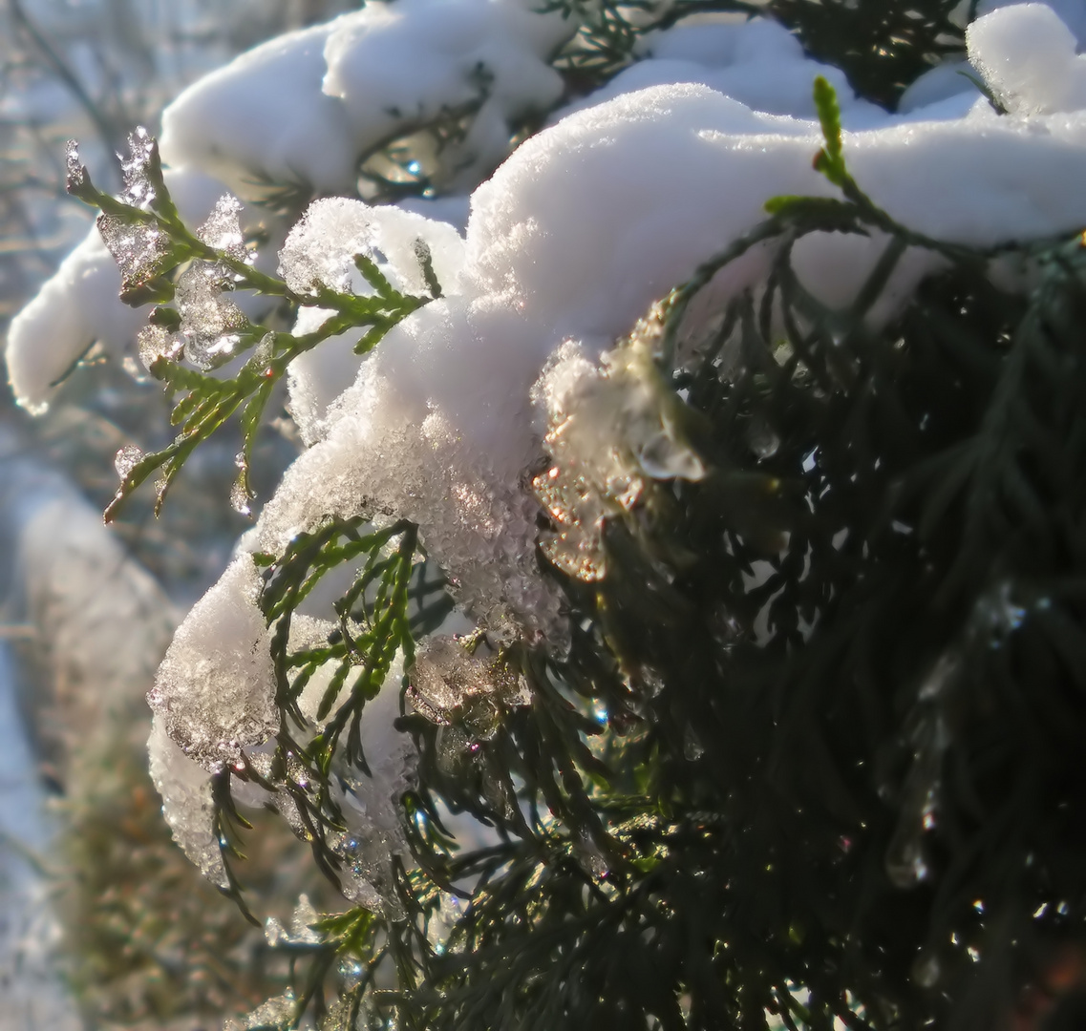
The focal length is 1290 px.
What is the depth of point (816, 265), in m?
0.179
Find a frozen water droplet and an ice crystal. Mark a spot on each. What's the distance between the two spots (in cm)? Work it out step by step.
Frozen water droplet: pixel (207, 316), depth ≈ 18.8 cm
Ice crystal: pixel (604, 445), depth ≈ 15.3 cm
Offset across the image ≈ 6.0 cm
Depth offset = 18.8 - 15.3 = 3.5 cm
Total distance = √(offset across the image² + depth offset²) = √(6.0² + 3.5²) = 6.9 cm
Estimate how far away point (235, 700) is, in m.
0.210
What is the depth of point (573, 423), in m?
0.156
